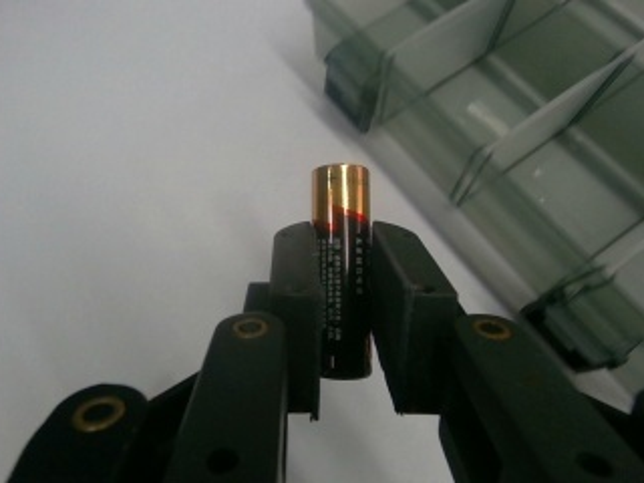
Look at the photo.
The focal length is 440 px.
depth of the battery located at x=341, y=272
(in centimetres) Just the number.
9.7
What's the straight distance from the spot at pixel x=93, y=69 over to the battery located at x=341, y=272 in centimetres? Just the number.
18.4
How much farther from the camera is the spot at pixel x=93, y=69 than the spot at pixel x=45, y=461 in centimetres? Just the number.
15.8
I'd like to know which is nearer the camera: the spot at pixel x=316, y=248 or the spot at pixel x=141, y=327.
spot at pixel x=316, y=248
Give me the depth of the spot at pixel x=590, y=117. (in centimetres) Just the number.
18.2
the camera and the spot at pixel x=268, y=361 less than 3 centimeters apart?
No.
